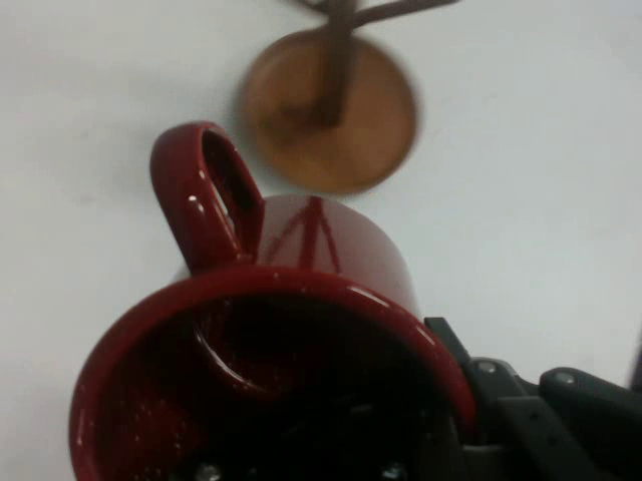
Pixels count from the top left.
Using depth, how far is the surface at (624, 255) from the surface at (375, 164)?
about 214 mm
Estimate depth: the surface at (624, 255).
about 495 mm
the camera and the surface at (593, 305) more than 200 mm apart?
yes
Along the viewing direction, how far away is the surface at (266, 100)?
about 505 mm
